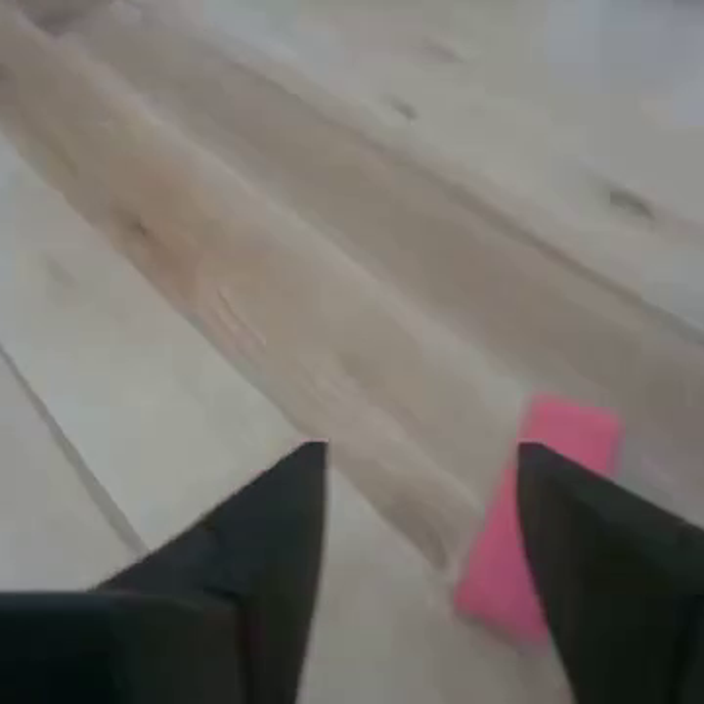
the eraser at column 499, row 568 horizontal side vs hand: Right
the eraser at column 499, row 568 vertical alignment error from the gripper's centerline, hand camera: 1 in down
